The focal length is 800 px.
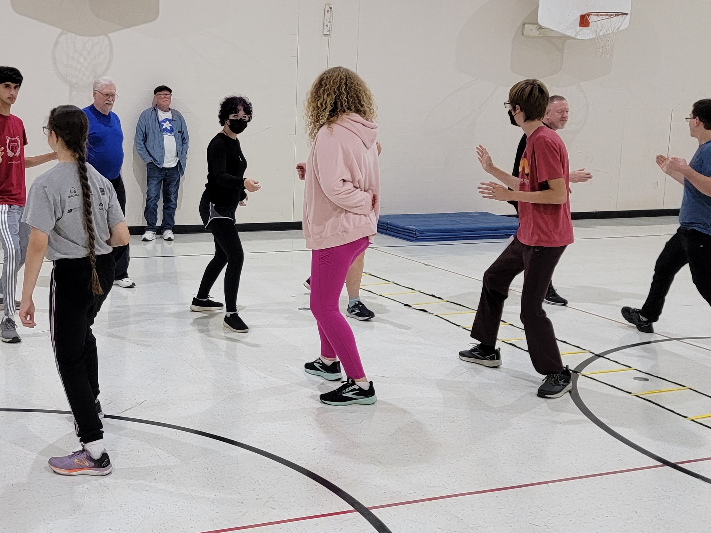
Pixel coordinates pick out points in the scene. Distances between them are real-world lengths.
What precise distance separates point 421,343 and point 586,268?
3734mm

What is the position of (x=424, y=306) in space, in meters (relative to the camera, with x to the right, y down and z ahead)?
(0.58, 0.33, 6.73)

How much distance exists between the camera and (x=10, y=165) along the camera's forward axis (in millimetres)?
5536

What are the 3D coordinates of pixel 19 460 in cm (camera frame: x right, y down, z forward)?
(-147, 85, 354)

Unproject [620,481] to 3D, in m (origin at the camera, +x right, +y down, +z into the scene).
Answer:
(1.16, 0.94, 3.50)

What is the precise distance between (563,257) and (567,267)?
2.17ft

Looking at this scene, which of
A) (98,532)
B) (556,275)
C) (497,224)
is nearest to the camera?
(98,532)

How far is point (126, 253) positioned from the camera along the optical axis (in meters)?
7.40

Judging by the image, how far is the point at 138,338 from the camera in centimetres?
552

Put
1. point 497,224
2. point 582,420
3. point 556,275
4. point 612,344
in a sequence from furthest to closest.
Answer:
point 497,224
point 556,275
point 612,344
point 582,420

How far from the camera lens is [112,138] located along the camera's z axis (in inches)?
259

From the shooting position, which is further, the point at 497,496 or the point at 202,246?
the point at 202,246

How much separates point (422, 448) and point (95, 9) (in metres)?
7.61

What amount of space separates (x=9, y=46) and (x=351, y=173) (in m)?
6.70

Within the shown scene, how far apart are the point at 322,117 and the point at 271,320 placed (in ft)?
7.94

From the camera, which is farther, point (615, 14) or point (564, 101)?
point (615, 14)

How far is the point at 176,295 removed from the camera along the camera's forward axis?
6843 millimetres

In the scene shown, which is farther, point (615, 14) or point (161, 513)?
point (615, 14)

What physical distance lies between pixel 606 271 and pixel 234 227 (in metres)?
4.64

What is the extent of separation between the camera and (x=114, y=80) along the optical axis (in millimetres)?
9683

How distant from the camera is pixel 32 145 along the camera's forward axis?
952cm

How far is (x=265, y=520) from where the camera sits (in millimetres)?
3065

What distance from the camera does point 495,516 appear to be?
10.4 feet
